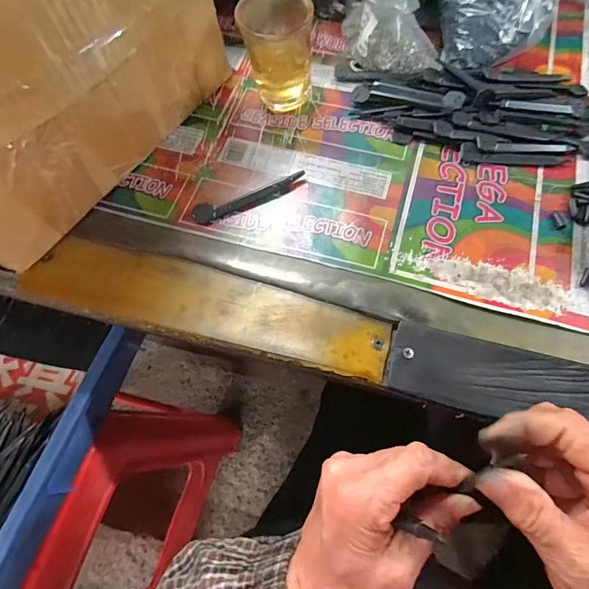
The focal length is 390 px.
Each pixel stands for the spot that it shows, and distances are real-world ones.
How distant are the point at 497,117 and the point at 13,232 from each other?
398mm

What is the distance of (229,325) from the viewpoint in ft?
0.977

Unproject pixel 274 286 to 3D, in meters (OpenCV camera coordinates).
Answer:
(-0.015, -0.007, 0.305)

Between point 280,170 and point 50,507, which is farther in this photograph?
point 50,507

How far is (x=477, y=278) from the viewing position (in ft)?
0.965

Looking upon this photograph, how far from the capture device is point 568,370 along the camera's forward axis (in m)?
0.255

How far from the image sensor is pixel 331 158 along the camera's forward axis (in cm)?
35.0

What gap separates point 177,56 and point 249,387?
748mm

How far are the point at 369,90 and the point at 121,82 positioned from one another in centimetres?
21.1

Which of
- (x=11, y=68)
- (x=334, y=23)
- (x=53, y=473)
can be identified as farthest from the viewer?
(x=334, y=23)

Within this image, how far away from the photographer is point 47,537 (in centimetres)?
41.7

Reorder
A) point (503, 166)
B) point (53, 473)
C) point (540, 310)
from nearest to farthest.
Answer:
point (540, 310)
point (503, 166)
point (53, 473)

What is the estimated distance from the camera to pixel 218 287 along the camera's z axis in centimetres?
31.0

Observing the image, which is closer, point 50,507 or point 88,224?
point 88,224

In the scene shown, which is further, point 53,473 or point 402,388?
point 53,473

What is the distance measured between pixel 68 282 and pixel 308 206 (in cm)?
20.2

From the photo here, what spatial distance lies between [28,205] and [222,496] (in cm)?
75.9

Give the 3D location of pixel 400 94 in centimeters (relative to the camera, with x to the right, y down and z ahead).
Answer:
(9.9, -18.8, 35.8)

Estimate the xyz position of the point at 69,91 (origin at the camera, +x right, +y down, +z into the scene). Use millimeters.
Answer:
(-140, -127, 254)

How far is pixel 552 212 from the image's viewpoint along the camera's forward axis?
310 millimetres

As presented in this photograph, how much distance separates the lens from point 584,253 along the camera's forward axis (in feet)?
0.976

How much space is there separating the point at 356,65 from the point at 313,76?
0.145ft

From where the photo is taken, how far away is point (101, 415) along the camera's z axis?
432mm
